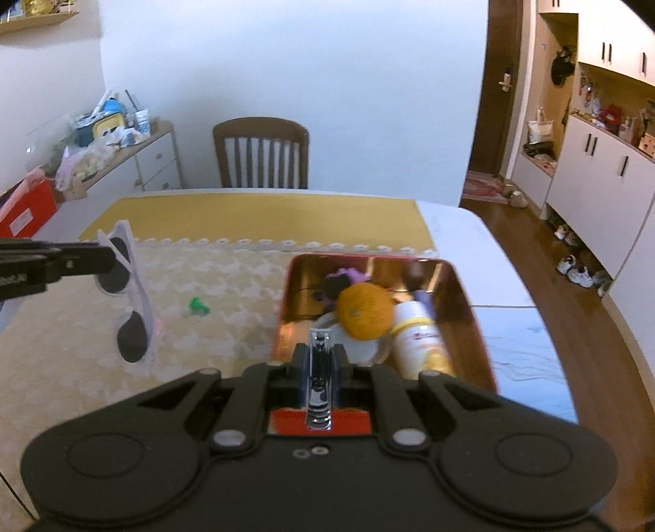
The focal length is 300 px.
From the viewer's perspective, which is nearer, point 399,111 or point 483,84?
point 399,111

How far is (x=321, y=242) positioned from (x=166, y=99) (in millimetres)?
1108

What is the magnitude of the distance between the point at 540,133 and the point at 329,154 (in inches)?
91.20

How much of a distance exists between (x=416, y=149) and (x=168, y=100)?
42.27 inches

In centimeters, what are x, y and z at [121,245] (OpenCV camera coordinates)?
(-14.3, -2.4, 18.3)

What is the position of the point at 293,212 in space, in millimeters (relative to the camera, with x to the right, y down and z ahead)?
(-47, -115, 515)

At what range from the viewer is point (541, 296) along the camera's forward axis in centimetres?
140.4

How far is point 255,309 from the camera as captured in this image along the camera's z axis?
351 mm

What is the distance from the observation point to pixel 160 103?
1.014 meters

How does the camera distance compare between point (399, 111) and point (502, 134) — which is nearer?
point (399, 111)

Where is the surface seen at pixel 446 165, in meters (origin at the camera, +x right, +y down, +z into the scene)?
(0.537, -0.488, 1.166)

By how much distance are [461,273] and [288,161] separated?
894 millimetres

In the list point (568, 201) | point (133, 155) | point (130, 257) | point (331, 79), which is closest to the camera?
point (130, 257)

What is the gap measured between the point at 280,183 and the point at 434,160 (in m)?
0.649

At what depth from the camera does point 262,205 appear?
0.534 m

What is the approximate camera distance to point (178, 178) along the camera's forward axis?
122.0 centimetres

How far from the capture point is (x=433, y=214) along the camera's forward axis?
20.67 inches

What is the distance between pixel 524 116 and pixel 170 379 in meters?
3.132

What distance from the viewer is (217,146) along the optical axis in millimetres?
1126

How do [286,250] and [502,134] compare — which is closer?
[286,250]

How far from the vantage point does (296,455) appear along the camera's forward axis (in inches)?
2.04

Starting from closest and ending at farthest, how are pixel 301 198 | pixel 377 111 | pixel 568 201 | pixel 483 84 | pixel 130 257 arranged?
pixel 130 257 → pixel 301 198 → pixel 377 111 → pixel 568 201 → pixel 483 84

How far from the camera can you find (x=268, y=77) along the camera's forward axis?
96.8 centimetres
